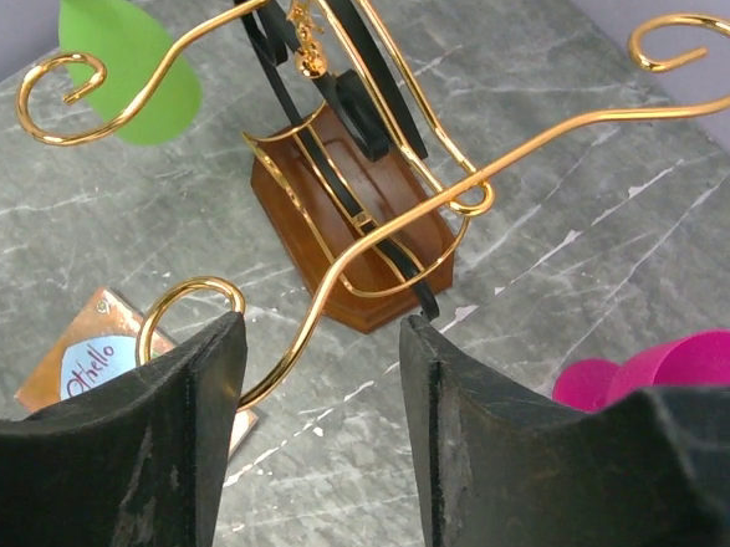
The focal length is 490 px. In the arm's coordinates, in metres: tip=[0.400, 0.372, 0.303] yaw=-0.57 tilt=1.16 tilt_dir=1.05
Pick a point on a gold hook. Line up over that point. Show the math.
Gold hook: pixel (668, 112)
Where the gripper would land: (374, 371)
Error right in the image ≈ 0.120 m
Error up in the image ≈ 0.077 m
Image right, in the arm's axes = (cos(yaw), sin(yaw)) = (cos(-0.57), sin(-0.57)) = (0.842, -0.540)
Image up, in the arm's axes = (-sin(yaw), cos(yaw)) = (0.540, 0.842)
Move = error right × image right + error up × image up = 0.120 × (0.842, -0.540) + 0.077 × (0.540, 0.842) = (0.143, 0.000) m
Goal = tip + move = (0.400, 0.372) + (0.143, 0.000) = (0.543, 0.372) m
Length of the move = √(0.143² + 0.000²) = 0.143 m
Already lined up (within 0.02 m)? 0.143 ≥ 0.02, so no
